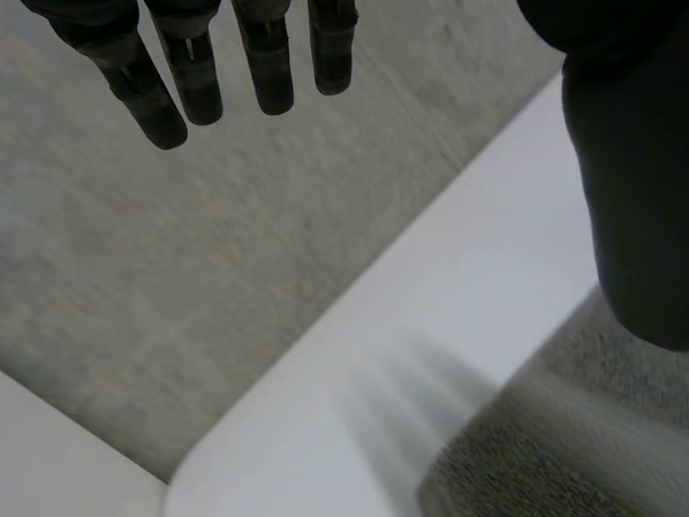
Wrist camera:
Q: Please identify which of the spot at (14, 214) and the spot at (513, 68) is nearest the camera.
A: The spot at (14, 214).
Q: Please identify which of the spot at (469, 355) and the spot at (419, 59) is nearest the camera.
A: The spot at (469, 355).
Q: How far does the camera sit from the spot at (372, 176) in cm?
A: About 58.7 centimeters.
